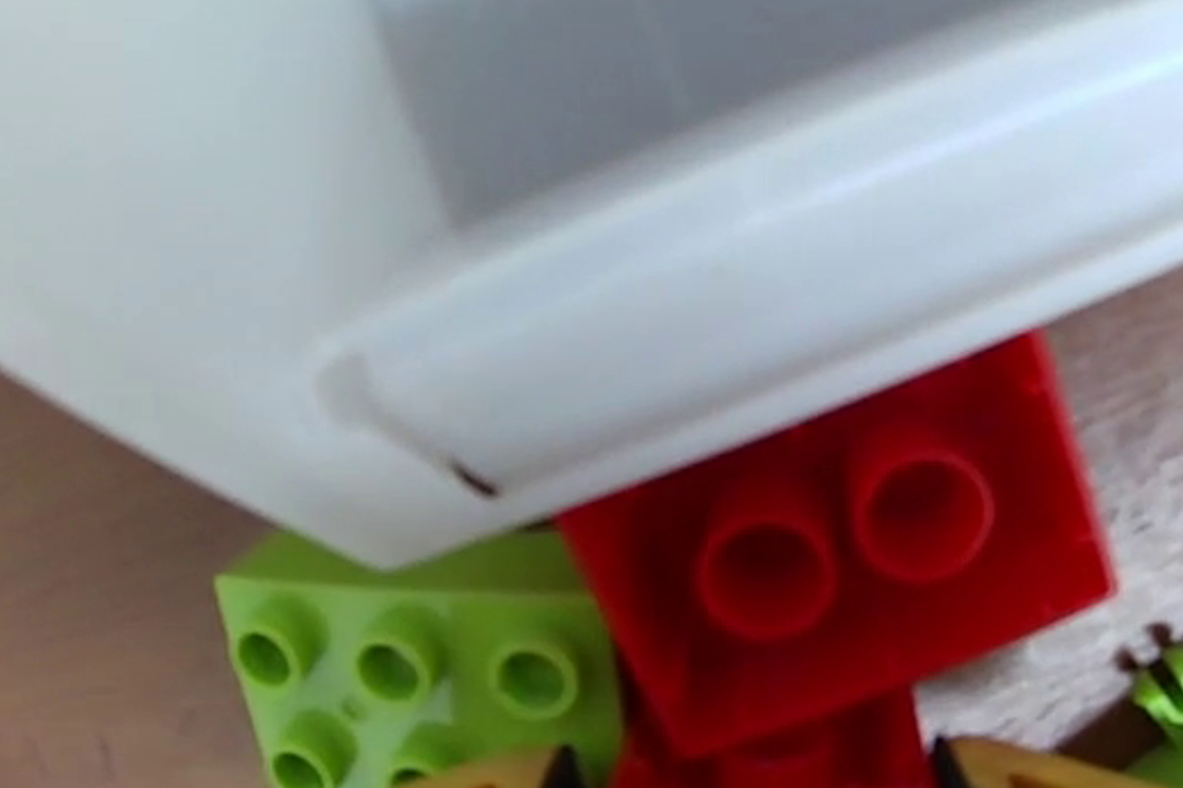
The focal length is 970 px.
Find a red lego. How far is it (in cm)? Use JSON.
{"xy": [907, 533], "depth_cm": 8.6}
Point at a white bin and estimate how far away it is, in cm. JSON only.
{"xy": [451, 94], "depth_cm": 10.0}
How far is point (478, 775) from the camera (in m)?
0.08
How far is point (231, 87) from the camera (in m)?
0.07
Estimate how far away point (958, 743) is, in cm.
8.4
